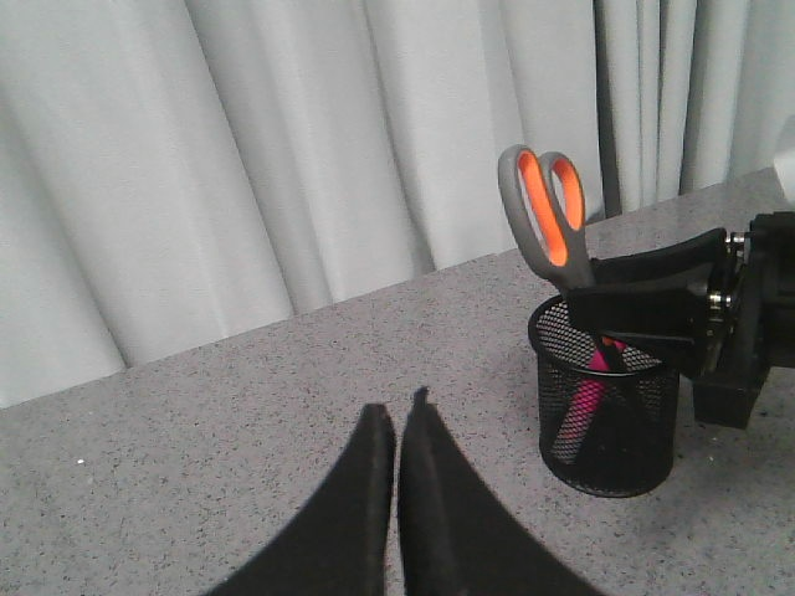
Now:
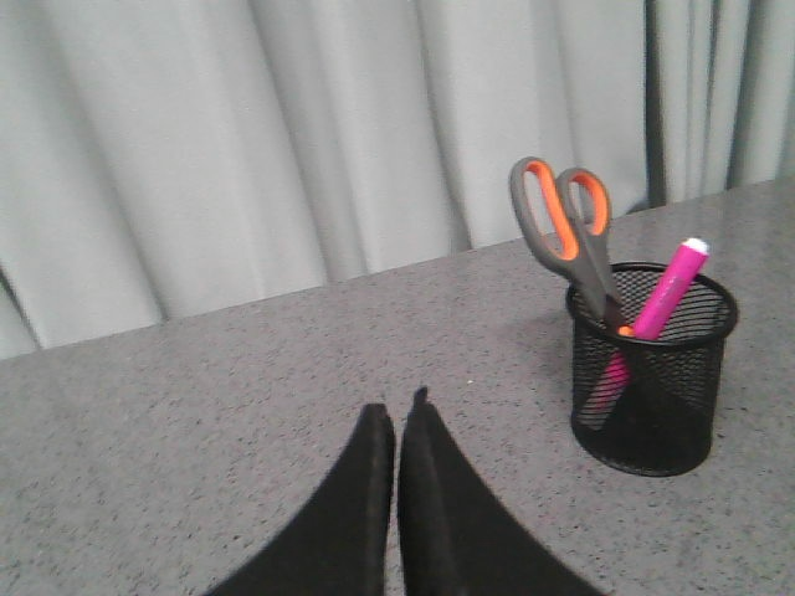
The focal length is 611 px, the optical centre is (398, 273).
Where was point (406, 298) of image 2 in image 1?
[371, 328]
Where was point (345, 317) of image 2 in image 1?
[311, 353]
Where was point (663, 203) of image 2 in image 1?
[619, 212]
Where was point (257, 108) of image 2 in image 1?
[205, 151]
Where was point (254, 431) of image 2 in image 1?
[222, 485]
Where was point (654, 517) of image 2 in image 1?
[621, 548]
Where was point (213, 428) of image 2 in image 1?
[180, 485]
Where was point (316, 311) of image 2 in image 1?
[280, 348]
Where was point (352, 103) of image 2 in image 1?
[301, 139]
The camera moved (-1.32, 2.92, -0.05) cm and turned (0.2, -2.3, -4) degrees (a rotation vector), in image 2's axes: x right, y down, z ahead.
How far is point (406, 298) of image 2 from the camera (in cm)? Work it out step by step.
In image 1: (371, 328)
Lens distortion: small
Corrected for the turn = (371, 328) rotated by (-0.2, 2.3, 4) degrees = (392, 329)
Disparity in y = 329 - 298 = 31 px
Pixels from centre = 329 - 273 = 56 px
Depth = (focal length · move down - pixels from centre · move ahead) / disparity = (611 · 2.92 - 56 · (-0.05)) / 31 = (1784.12 - (-2.8)) / 31 = 1786.92 / 31 = 57.6 cm
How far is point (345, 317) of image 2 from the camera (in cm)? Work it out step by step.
In image 1: (311, 353)
Lens distortion: small
Corrected for the turn = (311, 353) rotated by (-0.2, 2.3, 4) degrees = (330, 349)
Disparity in y = 349 - 317 = 32 px
Pixels from centre = 349 - 273 = 76 px
Depth = (focal length · move down - pixels from centre · move ahead) / disparity = (611 · 2.92 - 76 · (-0.05)) / 32 = (1784.12 - (-3.8)) / 32 = 1787.92 / 32 = 55.9 cm
